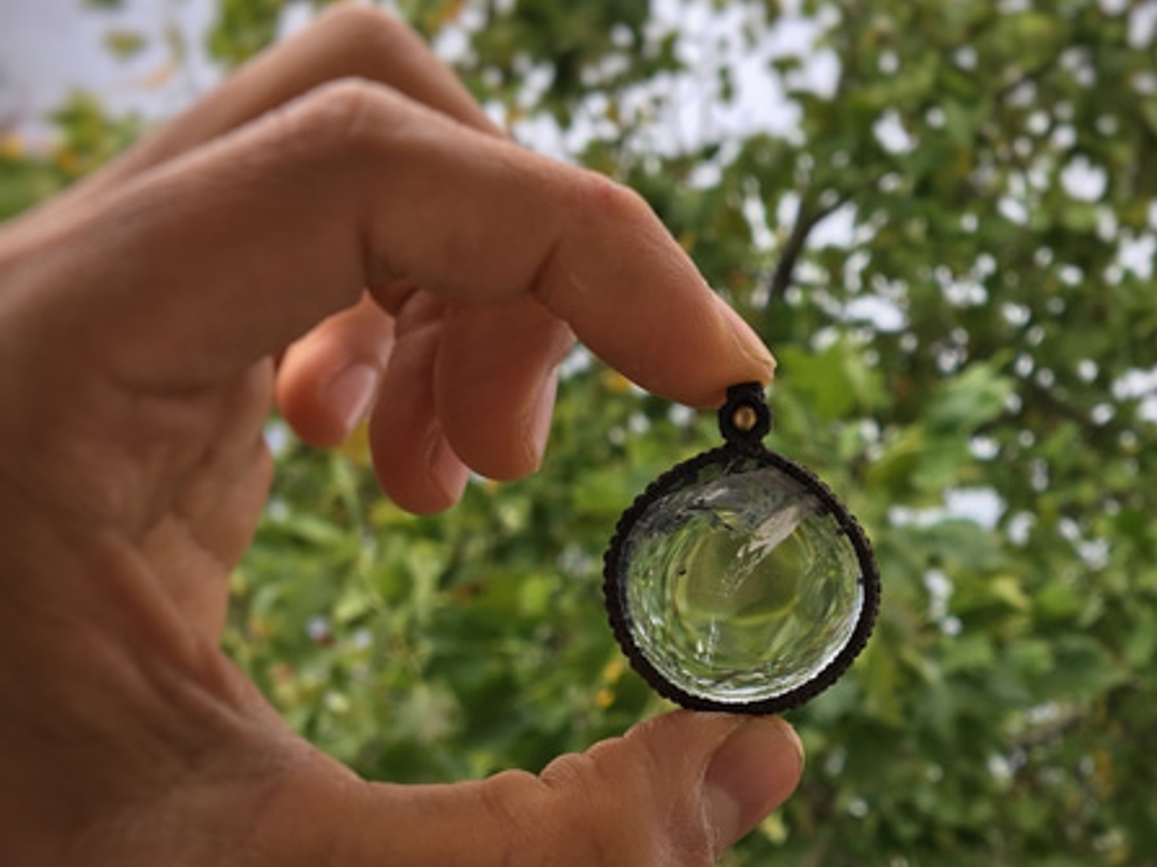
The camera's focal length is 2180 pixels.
Which lies at the greater depth: the surface at (490, 407) or the surface at (45, 689)?
The surface at (490, 407).
How far away from the viewer does the round pendant seen at (741, 575) sit?
Roughly 23.9 cm.
Checking: how far is the surface at (376, 260) from my camera right now?
Roughly 24.1 cm.
Report the depth value at the surface at (738, 720).
Roughly 24.1 cm.
